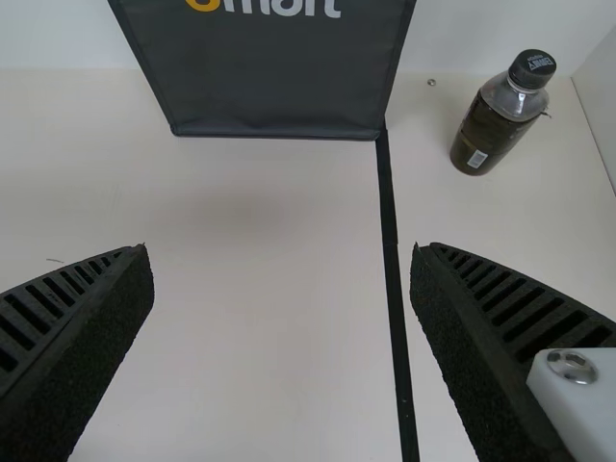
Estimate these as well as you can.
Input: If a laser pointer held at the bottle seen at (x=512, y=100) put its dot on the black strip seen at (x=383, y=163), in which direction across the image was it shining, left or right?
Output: left
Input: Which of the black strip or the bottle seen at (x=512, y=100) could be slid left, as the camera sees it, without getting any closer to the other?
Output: the black strip
